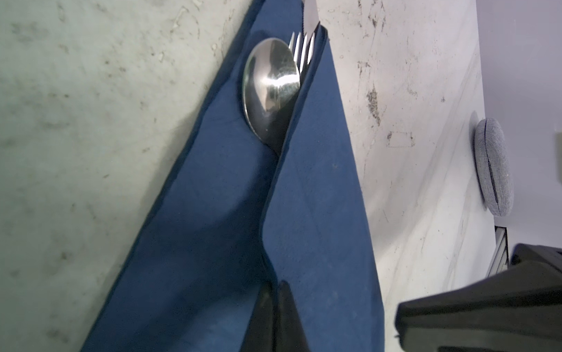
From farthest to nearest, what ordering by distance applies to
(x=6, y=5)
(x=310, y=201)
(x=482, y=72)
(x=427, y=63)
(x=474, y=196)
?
(x=482, y=72) > (x=474, y=196) > (x=427, y=63) > (x=310, y=201) > (x=6, y=5)

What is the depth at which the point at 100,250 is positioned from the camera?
8.1cm

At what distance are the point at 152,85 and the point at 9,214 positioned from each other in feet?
0.184

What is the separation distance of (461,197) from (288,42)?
0.331 meters

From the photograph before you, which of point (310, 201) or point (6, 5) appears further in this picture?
point (310, 201)

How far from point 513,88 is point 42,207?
61.3 cm

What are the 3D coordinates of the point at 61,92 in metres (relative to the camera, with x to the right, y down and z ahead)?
(-0.070, -0.025, 0.072)

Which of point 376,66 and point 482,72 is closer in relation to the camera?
point 376,66

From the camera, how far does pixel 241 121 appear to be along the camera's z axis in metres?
0.107

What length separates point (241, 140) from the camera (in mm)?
107

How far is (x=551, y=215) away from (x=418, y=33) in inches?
18.41

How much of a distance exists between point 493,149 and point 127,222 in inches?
17.29

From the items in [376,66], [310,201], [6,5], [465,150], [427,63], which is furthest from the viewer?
[465,150]

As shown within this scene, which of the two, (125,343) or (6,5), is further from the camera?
(125,343)

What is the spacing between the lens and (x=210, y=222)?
3.98 inches

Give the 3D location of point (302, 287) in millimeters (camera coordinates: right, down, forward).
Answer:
(11, 53, 124)

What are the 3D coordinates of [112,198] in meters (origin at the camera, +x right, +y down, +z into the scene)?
(-0.060, 0.007, 0.082)

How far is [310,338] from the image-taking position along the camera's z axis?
12.9cm

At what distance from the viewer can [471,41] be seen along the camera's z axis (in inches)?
13.92

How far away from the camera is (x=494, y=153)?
1.108 ft

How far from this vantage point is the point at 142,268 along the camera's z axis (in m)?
0.088

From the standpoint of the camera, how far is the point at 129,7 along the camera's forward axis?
8.2cm

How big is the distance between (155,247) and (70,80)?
60 millimetres
